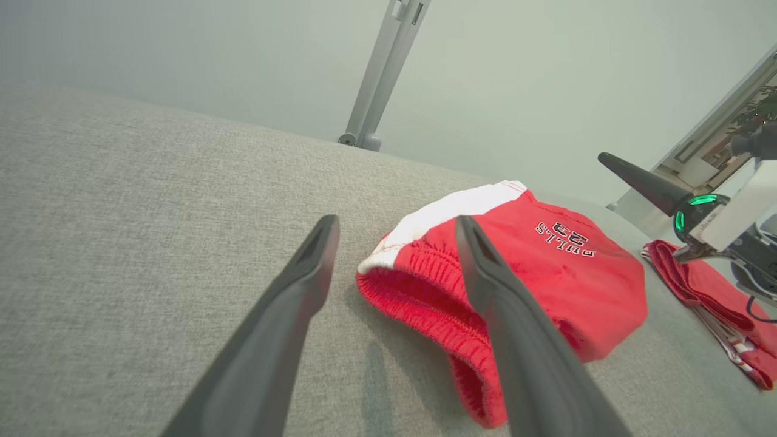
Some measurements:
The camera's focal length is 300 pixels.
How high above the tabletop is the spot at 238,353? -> It's 7.3 cm up.
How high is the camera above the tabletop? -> The camera is at 14.0 cm.
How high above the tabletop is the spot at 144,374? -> Its height is 0.0 cm.
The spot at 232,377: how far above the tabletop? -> It's 7.3 cm up.
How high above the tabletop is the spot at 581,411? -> Its height is 9.8 cm.
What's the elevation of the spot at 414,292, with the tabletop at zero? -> It's 2.9 cm up.
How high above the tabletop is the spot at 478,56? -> It's 9.5 cm up.
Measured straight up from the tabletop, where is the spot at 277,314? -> It's 7.4 cm up.
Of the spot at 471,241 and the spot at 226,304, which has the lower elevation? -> It's the spot at 226,304.
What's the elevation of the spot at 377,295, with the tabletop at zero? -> Its height is 2.0 cm.
